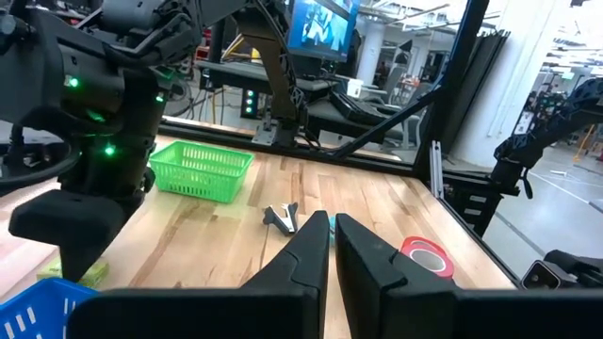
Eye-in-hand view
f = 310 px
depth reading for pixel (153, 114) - 27.7 centimetres.
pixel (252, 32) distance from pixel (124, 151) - 33.9 centimetres.
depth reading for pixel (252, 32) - 51.6 centimetres.
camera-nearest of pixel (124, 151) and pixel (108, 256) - Pixel (124, 151).
